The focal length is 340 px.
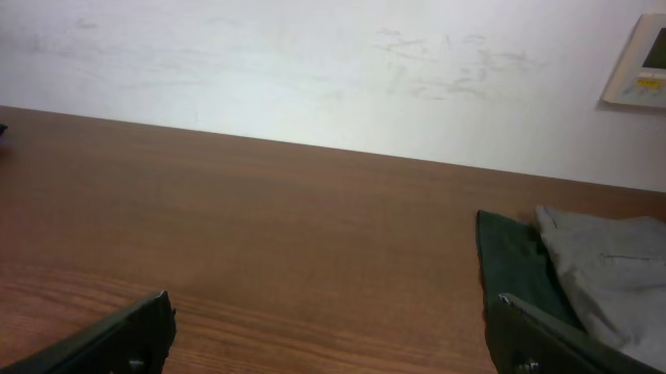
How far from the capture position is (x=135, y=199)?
17.20 inches

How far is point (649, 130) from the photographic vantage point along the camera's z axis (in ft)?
1.766

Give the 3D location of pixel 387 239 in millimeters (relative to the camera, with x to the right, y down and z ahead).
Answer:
(69, 64, 404)

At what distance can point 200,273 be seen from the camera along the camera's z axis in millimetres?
335

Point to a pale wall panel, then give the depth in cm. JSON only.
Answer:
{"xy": [640, 62], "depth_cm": 47.9}

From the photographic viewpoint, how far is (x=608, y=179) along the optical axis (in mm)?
581

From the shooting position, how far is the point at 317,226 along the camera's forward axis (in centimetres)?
41.7

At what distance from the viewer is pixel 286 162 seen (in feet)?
1.849

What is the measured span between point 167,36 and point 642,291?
28.32 inches

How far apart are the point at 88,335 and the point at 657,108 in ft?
2.425

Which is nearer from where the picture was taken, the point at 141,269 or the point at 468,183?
the point at 141,269

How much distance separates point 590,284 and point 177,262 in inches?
15.95

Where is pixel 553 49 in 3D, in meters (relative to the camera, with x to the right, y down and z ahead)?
(0.341, -0.209, 0.510)

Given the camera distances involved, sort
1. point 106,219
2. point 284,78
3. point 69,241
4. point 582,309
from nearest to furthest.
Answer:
point 582,309 < point 69,241 < point 106,219 < point 284,78

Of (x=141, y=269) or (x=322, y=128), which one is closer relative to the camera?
(x=141, y=269)

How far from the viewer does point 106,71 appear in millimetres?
623

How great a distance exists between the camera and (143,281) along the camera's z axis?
320 mm

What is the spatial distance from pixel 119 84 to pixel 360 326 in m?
0.628
